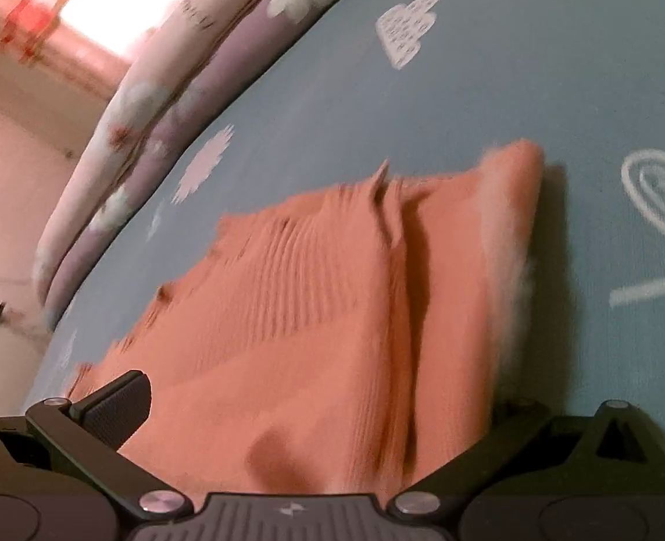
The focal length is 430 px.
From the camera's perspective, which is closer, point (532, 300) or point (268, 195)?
point (532, 300)

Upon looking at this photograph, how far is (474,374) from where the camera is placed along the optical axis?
104 mm

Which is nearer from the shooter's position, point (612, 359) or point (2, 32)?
point (612, 359)

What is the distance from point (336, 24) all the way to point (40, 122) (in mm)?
2535

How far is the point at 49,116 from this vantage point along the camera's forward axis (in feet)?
7.235

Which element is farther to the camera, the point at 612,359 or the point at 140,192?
the point at 140,192

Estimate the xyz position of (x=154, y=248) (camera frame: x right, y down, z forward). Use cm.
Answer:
(-25.5, -3.3, 58.8)

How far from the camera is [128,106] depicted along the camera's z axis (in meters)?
0.750

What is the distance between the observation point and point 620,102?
0.140 m

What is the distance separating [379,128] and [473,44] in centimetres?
8.6

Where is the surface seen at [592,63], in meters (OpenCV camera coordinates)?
(0.124, -0.096, 0.159)

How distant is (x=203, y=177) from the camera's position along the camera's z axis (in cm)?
56.6

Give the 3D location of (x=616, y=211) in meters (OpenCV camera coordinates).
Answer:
(0.099, -0.020, 0.126)

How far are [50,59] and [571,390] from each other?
2.845 metres

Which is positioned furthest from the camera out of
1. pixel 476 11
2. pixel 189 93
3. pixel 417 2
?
pixel 189 93

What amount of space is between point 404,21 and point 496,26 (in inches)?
5.18

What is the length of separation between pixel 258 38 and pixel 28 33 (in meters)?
2.271

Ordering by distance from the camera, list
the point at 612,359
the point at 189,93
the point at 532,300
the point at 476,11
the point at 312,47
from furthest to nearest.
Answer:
the point at 189,93
the point at 312,47
the point at 476,11
the point at 532,300
the point at 612,359

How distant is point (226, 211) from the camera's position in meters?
0.419

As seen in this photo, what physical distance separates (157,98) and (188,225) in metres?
0.400

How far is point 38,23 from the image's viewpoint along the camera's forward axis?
5.808ft

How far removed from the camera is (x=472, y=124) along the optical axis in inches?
8.09

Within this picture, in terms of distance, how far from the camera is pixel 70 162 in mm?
2245
